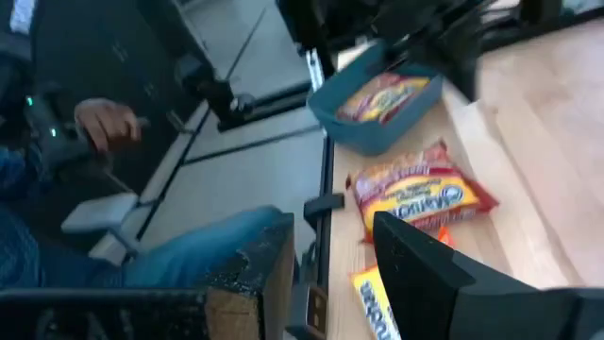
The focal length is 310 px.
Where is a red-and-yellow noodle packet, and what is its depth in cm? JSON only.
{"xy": [416, 187], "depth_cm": 34.3}
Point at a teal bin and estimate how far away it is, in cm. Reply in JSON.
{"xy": [370, 137], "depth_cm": 42.7}
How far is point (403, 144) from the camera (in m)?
0.451
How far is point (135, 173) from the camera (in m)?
2.453
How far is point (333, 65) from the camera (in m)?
0.557
